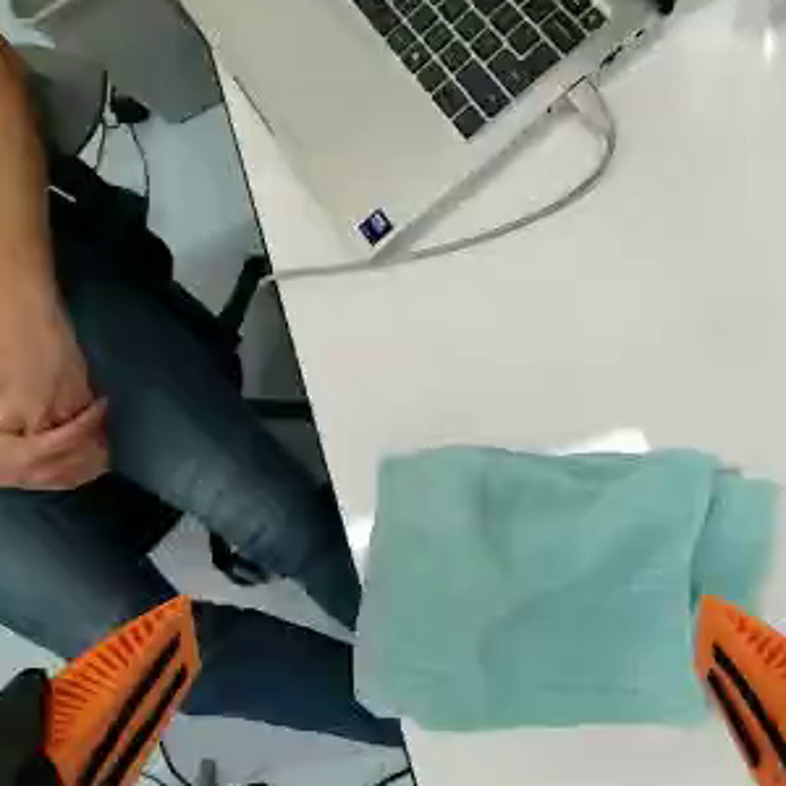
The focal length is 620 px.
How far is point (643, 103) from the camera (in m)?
0.353
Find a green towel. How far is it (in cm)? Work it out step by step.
Pixel: (535, 585)
Opposite edges: (368, 588), (756, 593)
Size in pixels = √((756 - 368)² + (593 - 588)²) = 388 px
Real size ≈ 19.4 cm
Distance = focal length · real size / size in pixels = 620 · 19.4 / 388 = 31.0 cm
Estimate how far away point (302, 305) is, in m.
0.408
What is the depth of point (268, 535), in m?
0.682
